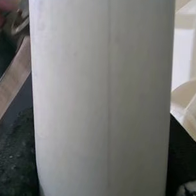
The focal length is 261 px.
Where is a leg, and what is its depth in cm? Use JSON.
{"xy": [100, 97], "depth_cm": 5.5}
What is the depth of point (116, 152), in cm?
5.5
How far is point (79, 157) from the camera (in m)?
0.06
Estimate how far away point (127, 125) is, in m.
0.06
